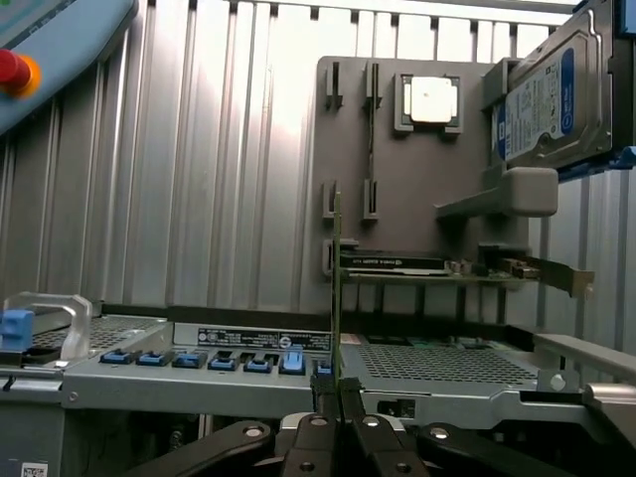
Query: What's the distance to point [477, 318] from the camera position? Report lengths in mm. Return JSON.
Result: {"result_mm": 379}
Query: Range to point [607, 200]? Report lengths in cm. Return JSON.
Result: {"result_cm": 39}
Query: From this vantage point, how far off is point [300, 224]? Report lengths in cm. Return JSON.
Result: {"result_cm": 37}
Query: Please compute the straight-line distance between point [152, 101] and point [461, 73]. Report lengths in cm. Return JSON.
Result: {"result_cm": 30}
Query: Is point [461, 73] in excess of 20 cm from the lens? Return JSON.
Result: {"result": true}
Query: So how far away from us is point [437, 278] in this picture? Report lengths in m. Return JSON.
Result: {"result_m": 0.29}
